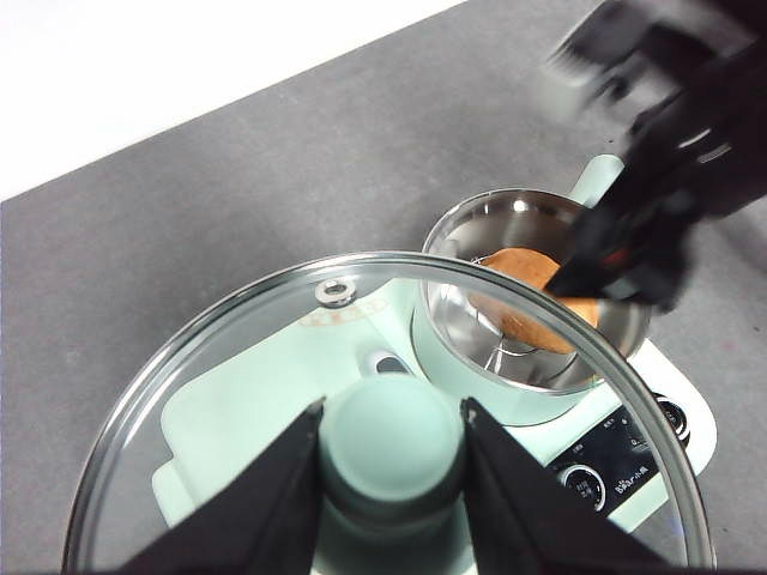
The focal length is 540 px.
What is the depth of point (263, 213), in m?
0.56
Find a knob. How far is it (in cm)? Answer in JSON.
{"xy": [579, 478], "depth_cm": 37.7}
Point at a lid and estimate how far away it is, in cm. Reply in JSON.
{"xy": [385, 482], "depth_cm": 10.2}
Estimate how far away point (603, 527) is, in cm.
7.3
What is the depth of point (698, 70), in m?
0.24
